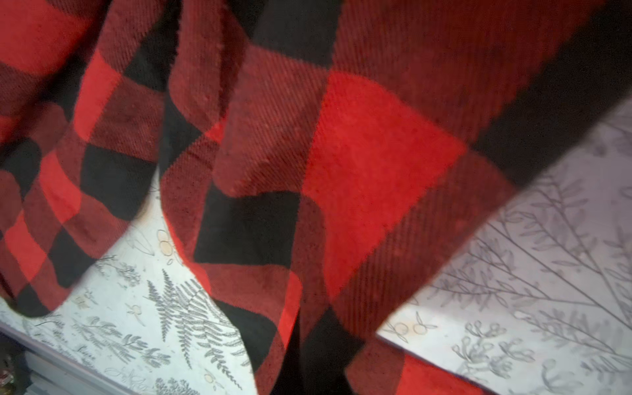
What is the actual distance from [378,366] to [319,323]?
0.216 feet

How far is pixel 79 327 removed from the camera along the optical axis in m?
0.197

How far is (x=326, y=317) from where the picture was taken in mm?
90

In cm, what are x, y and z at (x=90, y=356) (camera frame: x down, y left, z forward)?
(14.2, 20.5, 20.4)

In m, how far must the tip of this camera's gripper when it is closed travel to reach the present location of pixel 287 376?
0.035

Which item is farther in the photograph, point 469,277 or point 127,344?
point 127,344

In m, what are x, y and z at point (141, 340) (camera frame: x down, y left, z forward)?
(0.111, 0.137, 0.177)

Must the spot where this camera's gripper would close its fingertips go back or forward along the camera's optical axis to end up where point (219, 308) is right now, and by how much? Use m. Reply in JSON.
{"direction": "forward", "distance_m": 0.041}

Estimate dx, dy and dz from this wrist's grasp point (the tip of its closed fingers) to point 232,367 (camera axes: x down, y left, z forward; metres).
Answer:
(0.065, 0.056, 0.063)

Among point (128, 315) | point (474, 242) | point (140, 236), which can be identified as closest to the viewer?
point (474, 242)

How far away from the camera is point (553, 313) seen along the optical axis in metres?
0.096

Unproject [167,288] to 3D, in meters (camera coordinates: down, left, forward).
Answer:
(0.063, 0.103, 0.156)

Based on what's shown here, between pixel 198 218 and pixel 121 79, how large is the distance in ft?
0.241

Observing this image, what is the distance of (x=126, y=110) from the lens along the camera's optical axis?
4.54 inches

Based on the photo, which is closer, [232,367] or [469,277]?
[469,277]

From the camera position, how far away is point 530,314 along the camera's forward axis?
0.099m

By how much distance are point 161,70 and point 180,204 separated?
0.209ft

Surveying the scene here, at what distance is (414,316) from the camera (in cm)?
11.3

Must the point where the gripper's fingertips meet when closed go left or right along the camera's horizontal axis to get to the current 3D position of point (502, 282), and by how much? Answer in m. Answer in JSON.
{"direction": "right", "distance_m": 0.086}

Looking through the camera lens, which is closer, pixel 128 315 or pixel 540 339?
pixel 540 339

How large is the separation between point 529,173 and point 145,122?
0.584ft

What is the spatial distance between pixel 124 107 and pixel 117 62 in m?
0.019

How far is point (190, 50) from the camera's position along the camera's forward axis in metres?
0.095

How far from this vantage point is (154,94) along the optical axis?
0.365ft

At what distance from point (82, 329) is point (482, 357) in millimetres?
303

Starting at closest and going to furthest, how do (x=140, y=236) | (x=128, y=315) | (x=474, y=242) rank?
(x=474, y=242) < (x=140, y=236) < (x=128, y=315)

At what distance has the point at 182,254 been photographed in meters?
0.133
